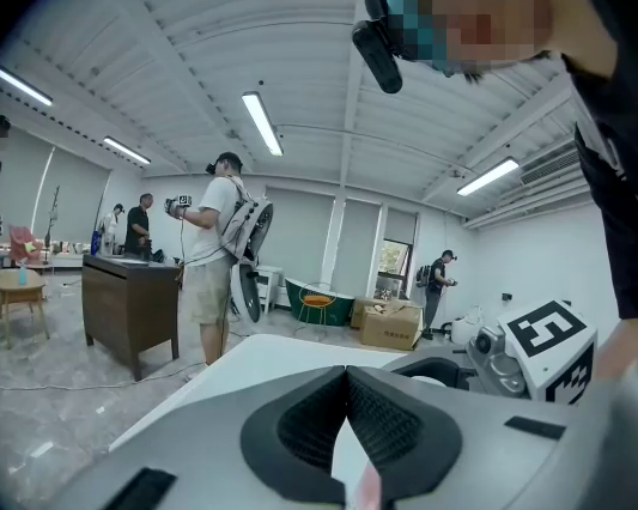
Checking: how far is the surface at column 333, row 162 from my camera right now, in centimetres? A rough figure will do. Close to 314 centimetres.
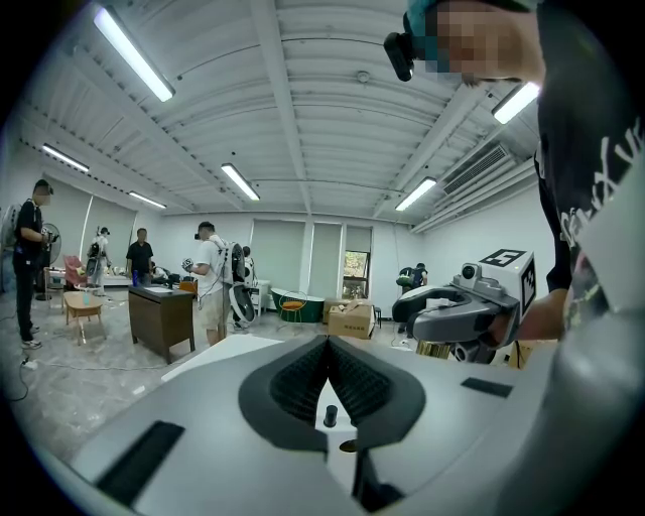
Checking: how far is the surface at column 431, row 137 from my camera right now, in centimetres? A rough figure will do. Close to 124 centimetres.
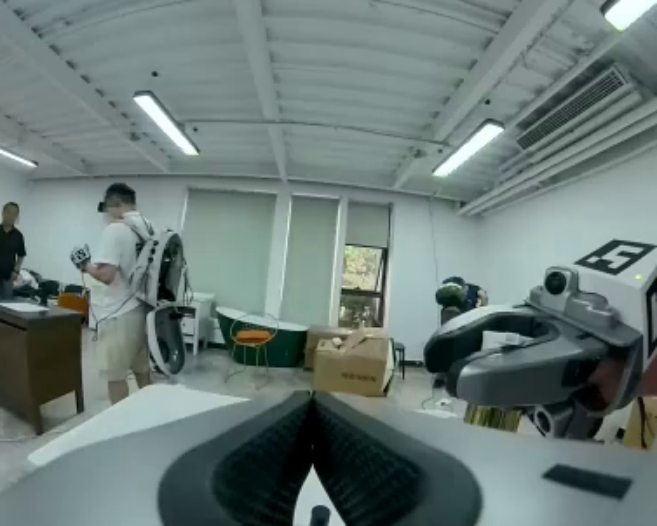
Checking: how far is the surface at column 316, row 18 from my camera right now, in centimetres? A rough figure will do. Close to 139 centimetres.
